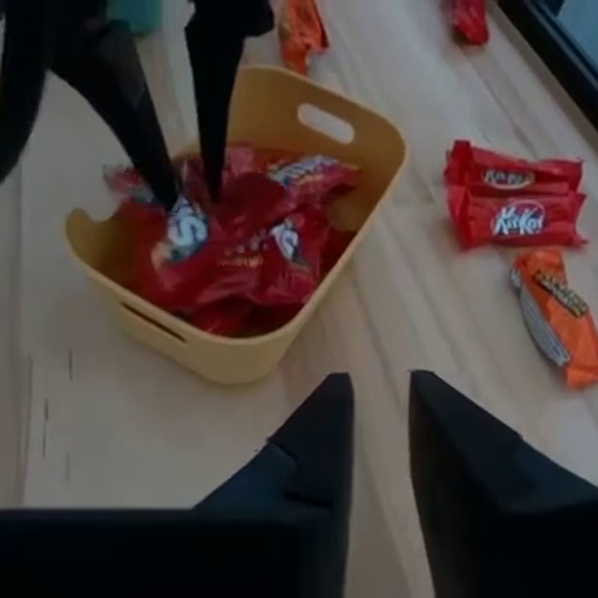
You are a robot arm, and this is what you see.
Does a rightward nudge carry the orange wrapper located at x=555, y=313 toward the centre or away from the centre of the image?
(A) toward the centre
(B) away from the centre
B
Rotating the image by a half turn, which half holds the orange wrapper, left or right?
(A) right
(B) left
B
